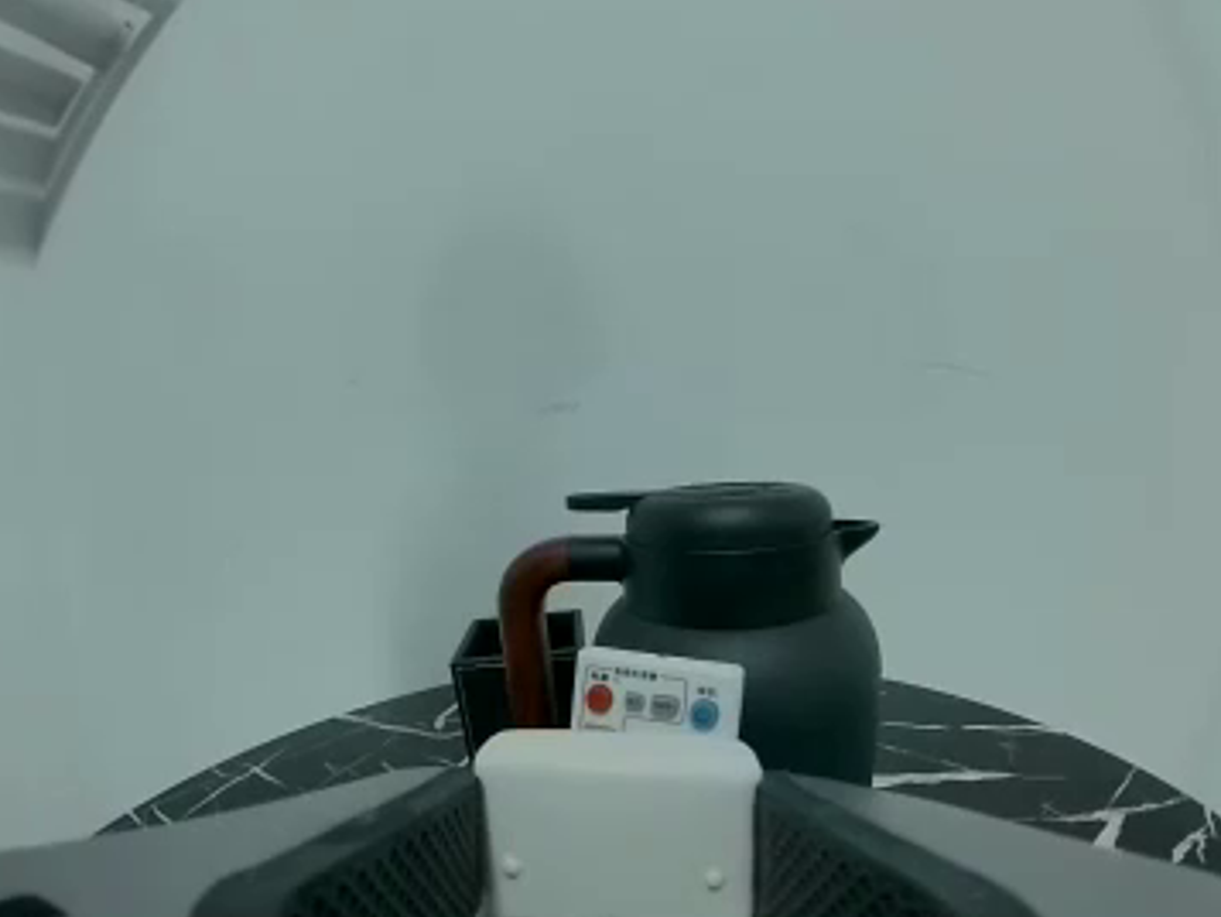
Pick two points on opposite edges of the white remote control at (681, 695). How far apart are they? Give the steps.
True span ~ 5.0 cm
Endpoints: (575, 687), (742, 701)
Apparent span = sqrt((742 - 575)**2 + (701 - 687)**2) = 168 px
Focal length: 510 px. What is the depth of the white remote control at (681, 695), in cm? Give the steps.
Depth = focal length * true span / apparent span = 510 * 5.0 / 168 = 15.2 cm
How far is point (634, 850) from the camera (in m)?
0.090
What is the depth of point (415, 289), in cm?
57.8
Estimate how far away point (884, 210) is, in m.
0.476
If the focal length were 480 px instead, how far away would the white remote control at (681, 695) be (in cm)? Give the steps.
Depth = focal length * true span / apparent span = 480 * 5.0 / 168 = 14.3 cm
